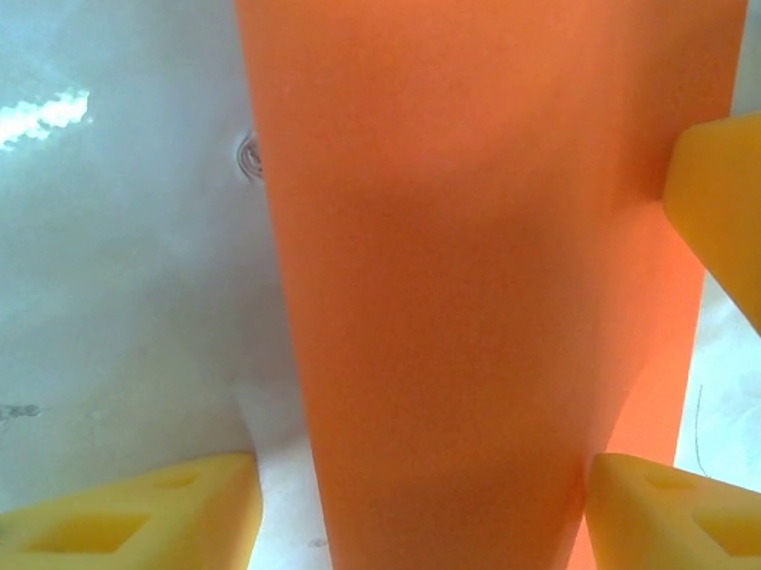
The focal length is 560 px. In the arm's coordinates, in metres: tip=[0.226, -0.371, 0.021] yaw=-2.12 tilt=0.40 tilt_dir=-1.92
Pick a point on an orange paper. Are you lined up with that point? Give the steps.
Orange paper: at (475, 93)
Spot straight below the gripper: (421, 477)
Offset right in the picture ≈ 0.007 m
Offset up in the picture ≈ 0.061 m
Picture right, in the arm's axes = (cos(yaw), sin(yaw)) = (cos(-2.12), sin(-2.12)) = (-0.522, -0.853)
Picture up, in the arm's axes = (-sin(yaw), cos(yaw)) = (0.853, -0.522)
Move = offset right × picture right + offset up × picture up = 0.007 × (-0.522, -0.853) + 0.061 × (0.853, -0.522) = (0.048, -0.038) m
New position = tip + move = (0.226, -0.371) + (0.048, -0.038) = (0.274, -0.409) m
Distance to move = √(0.048² + (-0.038)²) = 0.061 m
Lined up (within 0.02 m)? 0.061 ≥ 0.02, so no
